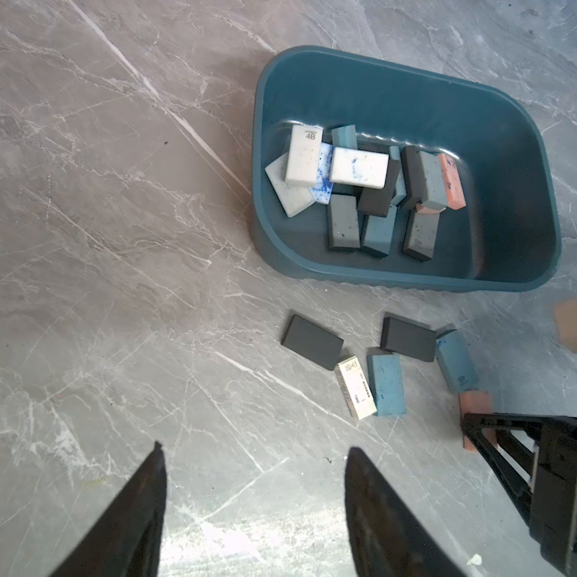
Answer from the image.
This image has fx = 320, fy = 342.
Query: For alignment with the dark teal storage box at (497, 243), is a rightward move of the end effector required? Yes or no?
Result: Yes.
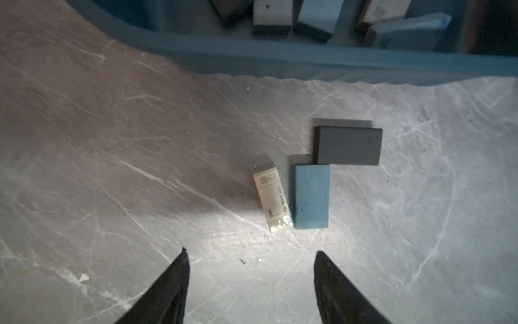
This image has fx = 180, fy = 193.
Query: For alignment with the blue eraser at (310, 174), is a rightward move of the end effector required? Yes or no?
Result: Yes.
